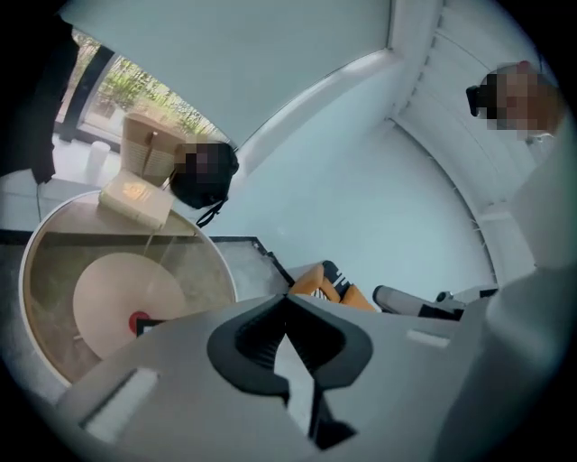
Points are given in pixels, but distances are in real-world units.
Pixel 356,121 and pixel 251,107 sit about 105.2cm from each other.
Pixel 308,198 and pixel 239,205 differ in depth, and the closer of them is pixel 239,205.
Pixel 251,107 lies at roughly 62.8cm from the camera.
